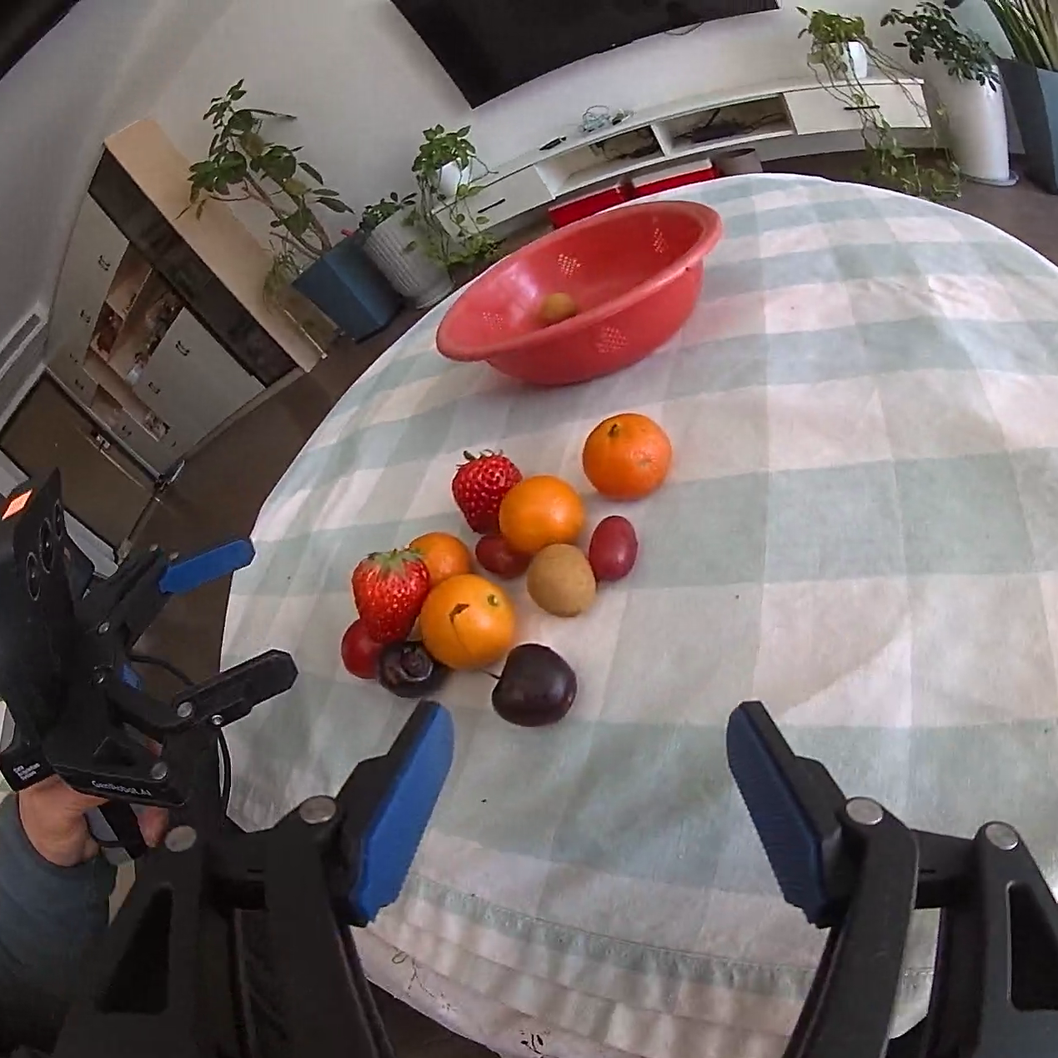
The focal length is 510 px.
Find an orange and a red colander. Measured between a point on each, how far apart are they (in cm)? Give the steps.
Orange: at (466, 623), depth ≈ 19.4 cm
Red colander: at (633, 265), depth ≈ 33.2 cm
Gap across the image ≈ 26.6 cm
Depth gap = 33.2 - 19.4 = 13.8 cm
Straight-line distance = √(gap across the image² + depth gap²) = √(26.6² + 13.8²) = 30.0 cm
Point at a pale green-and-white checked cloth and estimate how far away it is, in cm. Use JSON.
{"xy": [934, 524], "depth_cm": 15.5}
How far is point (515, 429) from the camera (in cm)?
30.0
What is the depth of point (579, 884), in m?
0.144
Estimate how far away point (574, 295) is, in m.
0.353
